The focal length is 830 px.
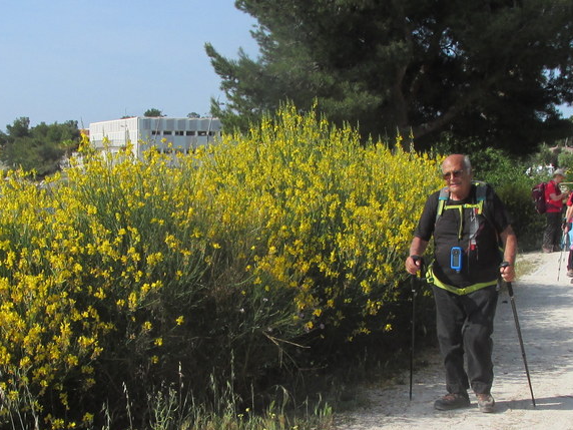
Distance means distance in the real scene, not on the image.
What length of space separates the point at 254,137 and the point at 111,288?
13.0 ft

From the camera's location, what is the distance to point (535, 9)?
17113mm

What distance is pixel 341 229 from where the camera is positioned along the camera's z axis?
6724 millimetres

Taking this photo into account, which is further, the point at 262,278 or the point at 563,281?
the point at 563,281

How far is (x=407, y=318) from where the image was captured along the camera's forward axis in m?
7.34

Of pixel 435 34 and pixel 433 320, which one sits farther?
pixel 435 34

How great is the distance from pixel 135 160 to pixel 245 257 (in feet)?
3.70

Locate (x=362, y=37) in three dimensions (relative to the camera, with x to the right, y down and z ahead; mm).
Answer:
(1711, -4013, 18606)

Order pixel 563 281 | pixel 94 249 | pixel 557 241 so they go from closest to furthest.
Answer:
pixel 94 249 < pixel 563 281 < pixel 557 241

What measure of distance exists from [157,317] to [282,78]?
45.3 feet

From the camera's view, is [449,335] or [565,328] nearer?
[449,335]

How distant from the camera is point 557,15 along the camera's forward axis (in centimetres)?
1713

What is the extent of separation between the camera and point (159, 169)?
6122mm

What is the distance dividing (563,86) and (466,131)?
274 cm

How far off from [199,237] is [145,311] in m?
0.60

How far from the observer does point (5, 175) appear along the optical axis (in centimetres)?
562

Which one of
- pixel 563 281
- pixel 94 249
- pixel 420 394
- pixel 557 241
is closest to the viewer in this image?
pixel 94 249

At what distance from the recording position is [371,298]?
6553 mm

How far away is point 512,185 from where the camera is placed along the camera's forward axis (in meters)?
19.6

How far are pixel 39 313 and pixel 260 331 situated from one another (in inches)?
58.2

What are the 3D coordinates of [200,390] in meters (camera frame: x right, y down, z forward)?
(-0.55, 1.13, 5.45)

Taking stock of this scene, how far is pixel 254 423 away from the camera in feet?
16.7

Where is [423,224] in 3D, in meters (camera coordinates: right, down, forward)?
(0.97, 0.06, 5.84)
